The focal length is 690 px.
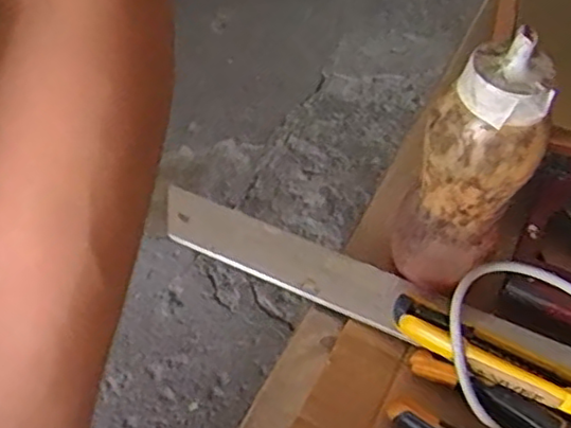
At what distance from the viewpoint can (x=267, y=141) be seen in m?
1.56

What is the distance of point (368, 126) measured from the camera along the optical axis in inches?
63.92

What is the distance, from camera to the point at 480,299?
0.41 meters

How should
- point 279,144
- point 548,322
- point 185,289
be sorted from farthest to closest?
point 279,144 → point 185,289 → point 548,322

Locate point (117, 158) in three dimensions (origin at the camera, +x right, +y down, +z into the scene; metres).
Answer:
(-0.066, -0.022, 0.270)

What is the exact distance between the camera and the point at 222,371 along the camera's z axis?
1.22 meters

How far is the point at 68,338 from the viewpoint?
0.26 meters

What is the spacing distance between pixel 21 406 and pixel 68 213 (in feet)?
0.24

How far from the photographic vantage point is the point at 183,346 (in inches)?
49.41

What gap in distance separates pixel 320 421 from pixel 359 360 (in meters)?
0.04

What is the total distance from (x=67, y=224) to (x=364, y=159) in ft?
4.39

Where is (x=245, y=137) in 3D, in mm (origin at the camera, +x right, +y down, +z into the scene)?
(-93, -178, 1590)

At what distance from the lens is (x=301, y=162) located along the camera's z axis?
1.51 meters

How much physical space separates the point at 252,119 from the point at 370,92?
0.969ft

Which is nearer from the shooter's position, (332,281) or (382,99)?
(332,281)

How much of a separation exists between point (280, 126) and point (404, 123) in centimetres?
30.3

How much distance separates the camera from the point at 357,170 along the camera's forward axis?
4.955 ft

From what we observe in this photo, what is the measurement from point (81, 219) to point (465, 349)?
0.714ft

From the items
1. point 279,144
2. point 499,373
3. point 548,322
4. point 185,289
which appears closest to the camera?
point 499,373

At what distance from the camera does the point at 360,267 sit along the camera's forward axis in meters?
0.43

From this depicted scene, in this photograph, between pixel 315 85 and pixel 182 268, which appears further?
pixel 315 85

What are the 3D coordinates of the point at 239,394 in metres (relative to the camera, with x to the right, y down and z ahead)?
(-0.079, 0.315, 1.196)

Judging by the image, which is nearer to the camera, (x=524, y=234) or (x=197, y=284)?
(x=524, y=234)
